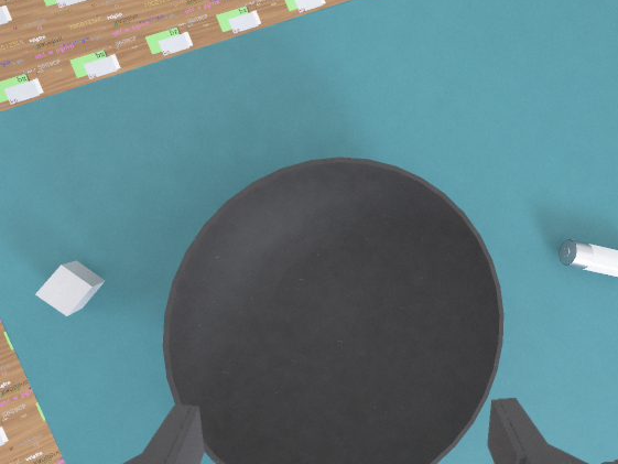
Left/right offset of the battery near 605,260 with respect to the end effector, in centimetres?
right 20.4cm

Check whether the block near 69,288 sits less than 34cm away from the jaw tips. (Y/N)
Y

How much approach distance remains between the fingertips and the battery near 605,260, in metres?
approximately 0.204m

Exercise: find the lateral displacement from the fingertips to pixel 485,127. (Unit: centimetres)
right 11.3cm

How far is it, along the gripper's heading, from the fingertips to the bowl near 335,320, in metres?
approximately 0.175m

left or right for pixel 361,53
right

